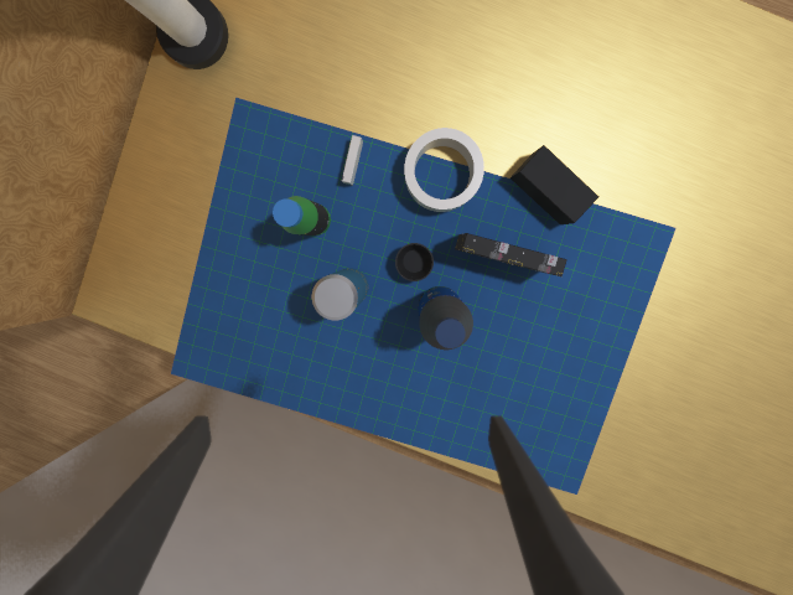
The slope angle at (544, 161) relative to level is 0 degrees.
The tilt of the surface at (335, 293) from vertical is 90 degrees.
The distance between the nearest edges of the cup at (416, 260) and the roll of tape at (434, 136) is 4.8 cm.
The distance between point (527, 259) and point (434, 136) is 19.4 cm.
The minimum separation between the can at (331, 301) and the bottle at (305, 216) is 5.7 cm.
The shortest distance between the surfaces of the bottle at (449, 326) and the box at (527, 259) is 5.4 cm.
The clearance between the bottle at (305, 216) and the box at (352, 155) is 4.3 cm.
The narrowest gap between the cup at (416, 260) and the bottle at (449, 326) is 1.9 cm.
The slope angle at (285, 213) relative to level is 0 degrees.
